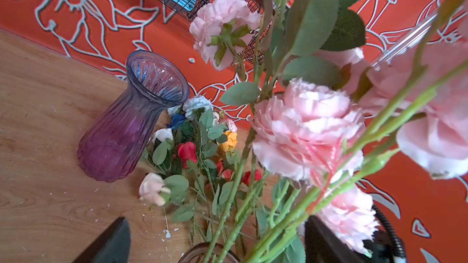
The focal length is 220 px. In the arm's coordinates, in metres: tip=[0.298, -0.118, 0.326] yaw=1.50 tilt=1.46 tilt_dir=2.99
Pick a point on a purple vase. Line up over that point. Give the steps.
Purple vase: at (129, 125)
Spot straight below the gripper: below the image
Error right in the image ~ -0.032 m
Error up in the image ~ 0.207 m
Image right, in the arm's axes = (cos(yaw), sin(yaw)) = (cos(1.50), sin(1.50)) = (0.071, 0.997)
Image up, in the arm's axes = (-sin(yaw), cos(yaw)) = (-0.997, 0.071)
Move = error right * image right + error up * image up = -0.032 * (0.071, 0.997) + 0.207 * (-0.997, 0.071) = (-0.209, -0.017) m
Goal = tip + move = (0.298, -0.118) + (-0.209, -0.017) = (0.089, -0.135) m
Length of the move = sqrt((-0.209)**2 + (-0.017)**2) = 0.210 m
Lined up before moving (within 0.02 m)? 0.210 >= 0.02, so no
